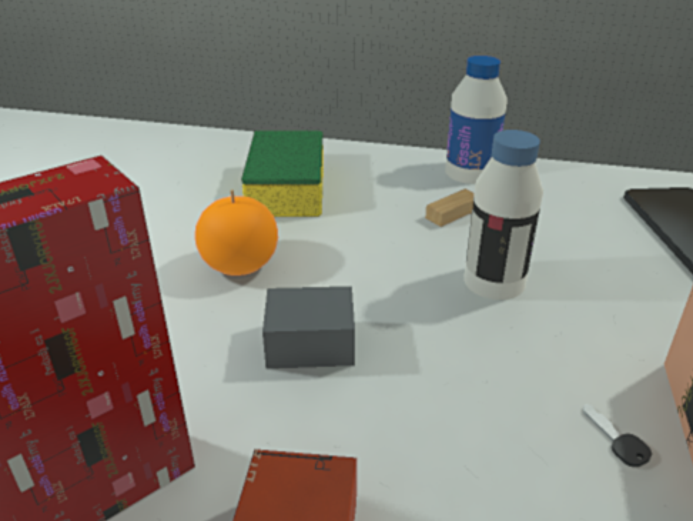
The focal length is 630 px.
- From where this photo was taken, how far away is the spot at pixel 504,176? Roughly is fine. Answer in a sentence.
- Along the camera's viewing axis, the spot at pixel 504,176 is 408 mm out.
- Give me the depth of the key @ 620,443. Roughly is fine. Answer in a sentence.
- The estimated depth of the key @ 620,443 from the camera is 345 mm.
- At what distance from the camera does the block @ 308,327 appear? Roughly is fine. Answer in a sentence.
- The z-distance from the camera to the block @ 308,327 is 385 mm.
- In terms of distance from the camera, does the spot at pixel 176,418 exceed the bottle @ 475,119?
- Nope.
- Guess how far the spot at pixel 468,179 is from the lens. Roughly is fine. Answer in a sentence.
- By my estimate, the spot at pixel 468,179 is 602 mm from the camera.
